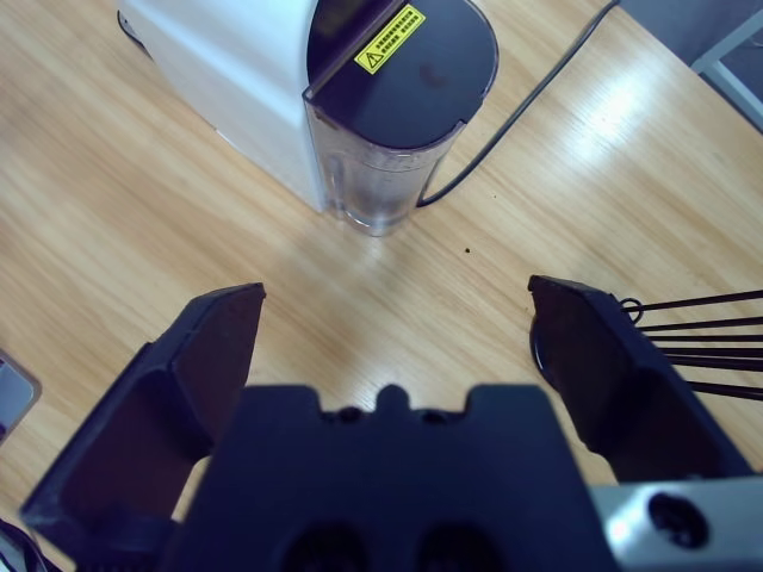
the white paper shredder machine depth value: 6.9 in
